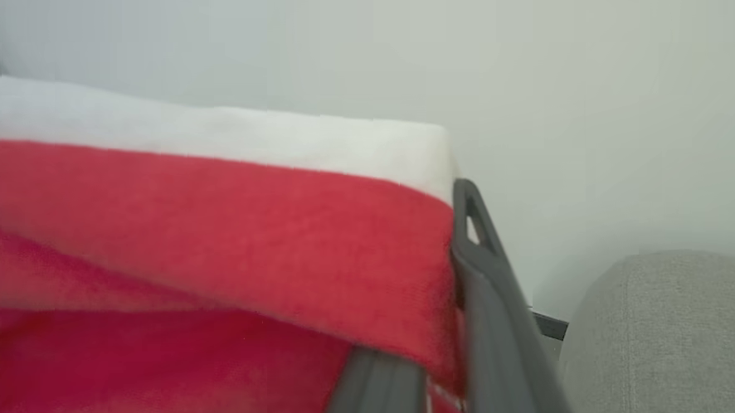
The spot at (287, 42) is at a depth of 60.7 cm.
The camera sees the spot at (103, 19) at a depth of 77.6 cm.
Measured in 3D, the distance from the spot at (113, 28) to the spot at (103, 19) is 2.4 cm.
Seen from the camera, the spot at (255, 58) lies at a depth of 65.6 cm.
